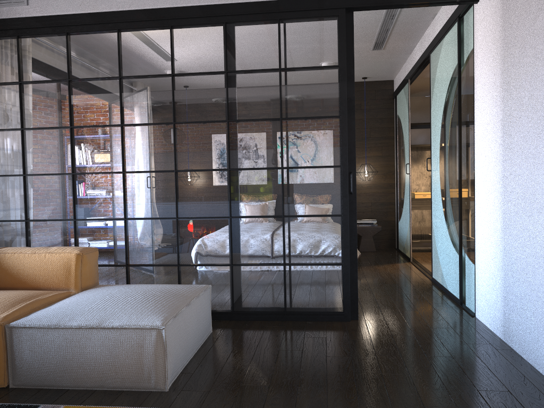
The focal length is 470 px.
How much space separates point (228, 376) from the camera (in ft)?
8.55

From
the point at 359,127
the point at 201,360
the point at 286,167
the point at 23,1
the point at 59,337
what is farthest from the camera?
the point at 359,127

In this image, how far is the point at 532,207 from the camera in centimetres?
263

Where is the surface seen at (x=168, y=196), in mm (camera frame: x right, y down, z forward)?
(-824, -85, 3739)

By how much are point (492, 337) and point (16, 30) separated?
4275mm

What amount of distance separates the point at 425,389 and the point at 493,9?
2484 mm

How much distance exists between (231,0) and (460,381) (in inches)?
119

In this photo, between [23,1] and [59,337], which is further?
[23,1]

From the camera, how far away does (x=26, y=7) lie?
3.76 metres

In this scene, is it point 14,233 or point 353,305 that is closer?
point 353,305

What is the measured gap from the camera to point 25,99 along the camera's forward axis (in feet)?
12.6

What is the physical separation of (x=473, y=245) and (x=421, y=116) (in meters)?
4.27

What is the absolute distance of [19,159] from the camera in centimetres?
386

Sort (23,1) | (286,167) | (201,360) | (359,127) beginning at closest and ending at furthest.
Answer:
(201,360) → (286,167) → (23,1) → (359,127)

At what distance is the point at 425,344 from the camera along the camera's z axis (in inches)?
120

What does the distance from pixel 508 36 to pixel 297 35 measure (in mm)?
1450

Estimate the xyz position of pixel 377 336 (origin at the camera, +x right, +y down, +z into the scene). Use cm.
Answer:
(73, 89, 325)

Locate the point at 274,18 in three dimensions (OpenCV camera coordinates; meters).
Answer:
(0.02, -1.43, 3.57)

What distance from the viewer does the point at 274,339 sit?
3.23m

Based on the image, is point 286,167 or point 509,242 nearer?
point 509,242

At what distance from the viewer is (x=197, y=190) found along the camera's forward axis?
3710 millimetres

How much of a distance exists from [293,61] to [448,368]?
7.79ft

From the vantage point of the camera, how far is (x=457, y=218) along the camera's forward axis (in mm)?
4078
